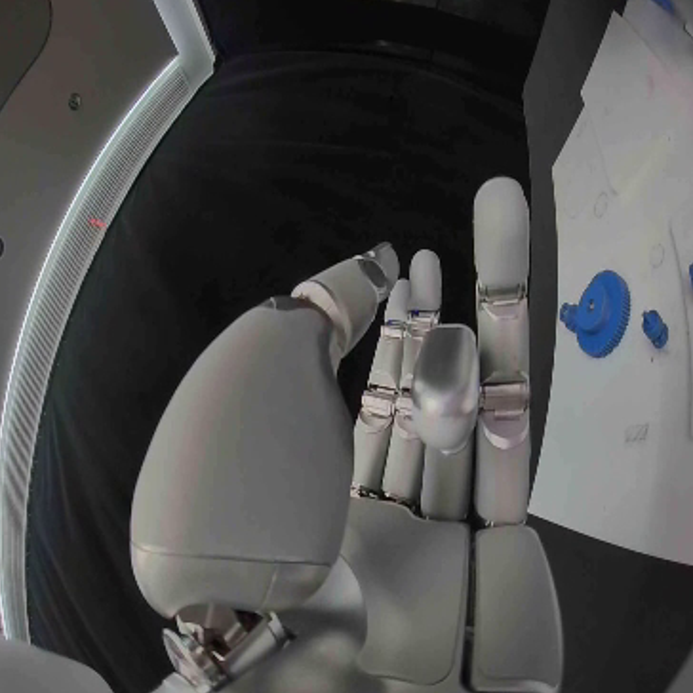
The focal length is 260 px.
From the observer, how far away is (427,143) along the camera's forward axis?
2.128 feet

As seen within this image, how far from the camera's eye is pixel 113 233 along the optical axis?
911mm

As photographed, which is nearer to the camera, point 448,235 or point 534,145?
point 534,145

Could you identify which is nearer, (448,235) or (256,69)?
(448,235)

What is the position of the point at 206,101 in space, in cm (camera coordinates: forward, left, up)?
(101.1, 72.0, 103.7)

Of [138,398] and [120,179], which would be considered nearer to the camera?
[138,398]

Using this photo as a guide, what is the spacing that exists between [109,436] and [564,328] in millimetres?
1160

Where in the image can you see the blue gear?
(596, 305)

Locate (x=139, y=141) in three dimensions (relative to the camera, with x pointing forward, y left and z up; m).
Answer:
(0.928, 1.067, 0.866)

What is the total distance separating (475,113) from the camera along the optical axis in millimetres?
646

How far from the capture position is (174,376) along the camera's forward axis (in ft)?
2.099

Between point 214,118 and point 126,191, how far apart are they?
56.8 cm

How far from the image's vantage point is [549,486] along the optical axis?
0.198m

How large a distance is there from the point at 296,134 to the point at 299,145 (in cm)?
6.1

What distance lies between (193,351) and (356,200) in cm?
55.4

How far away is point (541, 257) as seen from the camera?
1.001 feet

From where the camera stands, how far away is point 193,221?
770 millimetres

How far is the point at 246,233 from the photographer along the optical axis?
0.702 m
